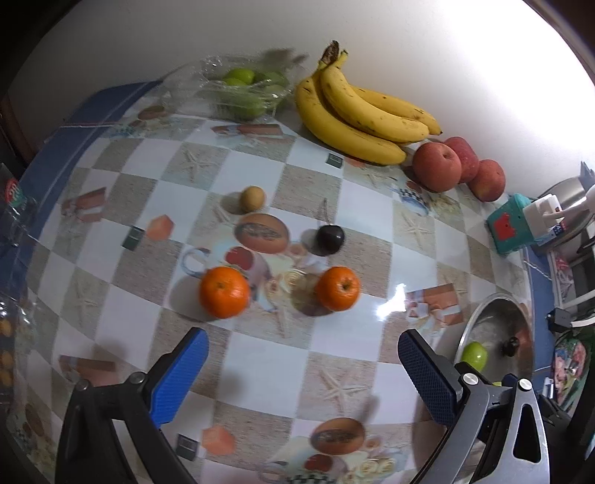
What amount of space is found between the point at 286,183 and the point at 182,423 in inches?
10.09

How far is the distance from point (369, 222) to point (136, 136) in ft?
1.097

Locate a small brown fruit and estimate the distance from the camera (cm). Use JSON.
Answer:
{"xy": [252, 198], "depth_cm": 19.9}

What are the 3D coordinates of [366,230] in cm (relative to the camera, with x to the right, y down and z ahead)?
(6.8, -3.3, 23.2)

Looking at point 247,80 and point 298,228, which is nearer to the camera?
point 298,228

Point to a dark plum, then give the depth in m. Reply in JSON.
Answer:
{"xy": [329, 239], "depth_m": 0.203}

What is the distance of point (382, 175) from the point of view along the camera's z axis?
0.887ft

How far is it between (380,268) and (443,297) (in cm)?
9.1

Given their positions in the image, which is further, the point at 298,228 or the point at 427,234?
the point at 427,234

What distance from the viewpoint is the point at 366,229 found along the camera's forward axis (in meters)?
0.232

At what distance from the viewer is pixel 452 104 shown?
0.257m

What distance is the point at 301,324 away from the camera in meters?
0.190

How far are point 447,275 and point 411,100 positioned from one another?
28.9 cm

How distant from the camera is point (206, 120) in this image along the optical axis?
25.6 cm

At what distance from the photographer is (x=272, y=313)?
189 millimetres

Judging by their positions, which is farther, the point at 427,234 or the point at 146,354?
the point at 427,234

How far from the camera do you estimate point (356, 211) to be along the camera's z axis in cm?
23.7

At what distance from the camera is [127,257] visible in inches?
6.97

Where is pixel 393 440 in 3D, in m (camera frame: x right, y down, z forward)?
(0.092, 0.177, 0.161)
